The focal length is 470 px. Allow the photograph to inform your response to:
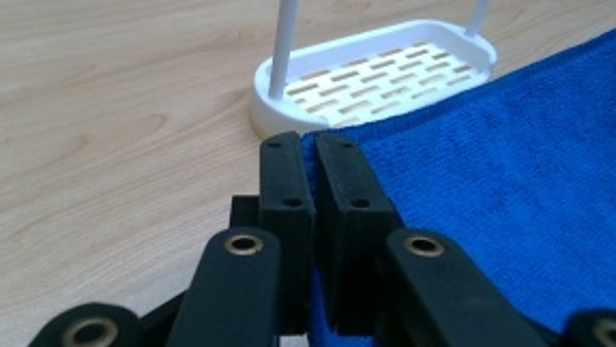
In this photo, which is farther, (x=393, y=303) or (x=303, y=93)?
(x=303, y=93)

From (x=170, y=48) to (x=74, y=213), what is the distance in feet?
0.465

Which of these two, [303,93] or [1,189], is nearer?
[1,189]

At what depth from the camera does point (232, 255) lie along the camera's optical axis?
0.068 m

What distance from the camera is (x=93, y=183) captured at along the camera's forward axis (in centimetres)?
20.5

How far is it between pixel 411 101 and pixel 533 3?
0.254 m

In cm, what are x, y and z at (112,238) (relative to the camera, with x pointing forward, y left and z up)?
(18.7, 8.1, -2.7)

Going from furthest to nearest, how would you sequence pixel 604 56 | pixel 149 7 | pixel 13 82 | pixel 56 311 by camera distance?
pixel 149 7 → pixel 13 82 → pixel 604 56 → pixel 56 311

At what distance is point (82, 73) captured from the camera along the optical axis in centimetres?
25.8

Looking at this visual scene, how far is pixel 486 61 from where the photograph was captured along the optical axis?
0.297 m

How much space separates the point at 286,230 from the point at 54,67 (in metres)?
0.242

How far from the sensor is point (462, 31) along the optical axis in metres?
0.313

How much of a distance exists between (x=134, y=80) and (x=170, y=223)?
0.109m

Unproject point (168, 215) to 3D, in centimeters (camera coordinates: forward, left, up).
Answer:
(20.1, 6.2, -1.8)

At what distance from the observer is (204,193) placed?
0.213 metres

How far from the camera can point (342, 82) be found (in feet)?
0.895

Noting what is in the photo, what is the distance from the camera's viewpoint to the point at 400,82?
0.282 meters

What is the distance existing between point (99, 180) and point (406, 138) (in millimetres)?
137

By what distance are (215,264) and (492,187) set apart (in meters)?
0.151

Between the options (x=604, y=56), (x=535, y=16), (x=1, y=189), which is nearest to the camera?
(x=1, y=189)

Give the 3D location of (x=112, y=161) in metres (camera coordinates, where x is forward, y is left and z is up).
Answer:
(0.216, 0.094, 0.006)

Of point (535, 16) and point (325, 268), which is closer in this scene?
point (325, 268)

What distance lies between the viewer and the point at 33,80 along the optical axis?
0.246 metres
